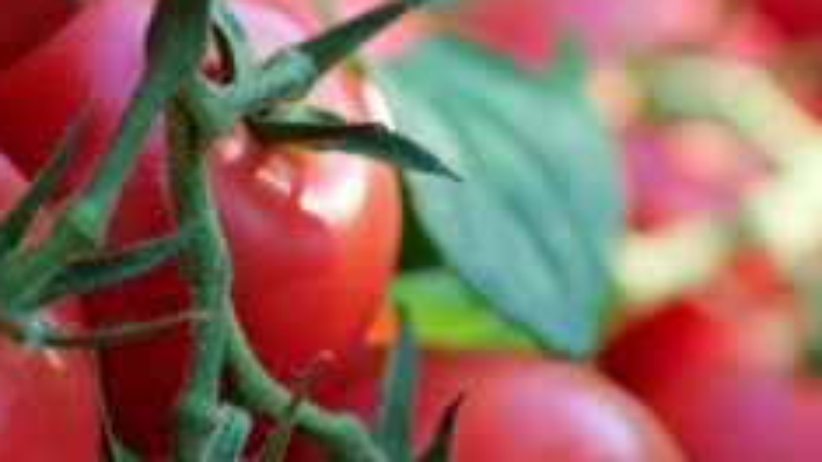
width of the small green leaflet at pixel (512, 187): 1.2 inches.
the small green leaflet at pixel (512, 187) depth: 27.4 inches.
